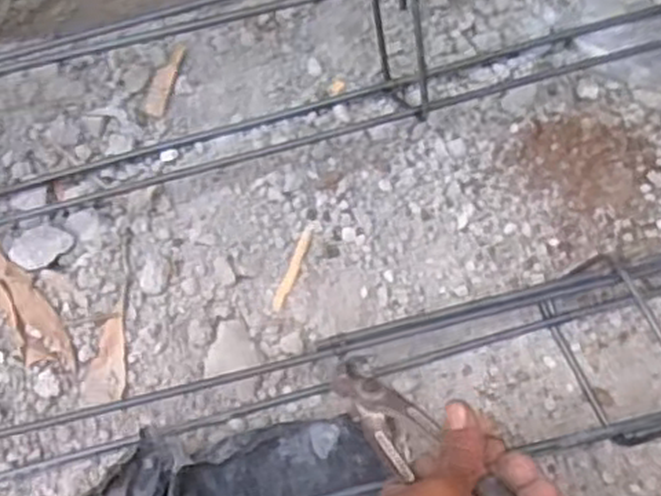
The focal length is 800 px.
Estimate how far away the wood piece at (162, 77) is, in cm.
63.0
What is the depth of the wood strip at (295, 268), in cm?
59.5
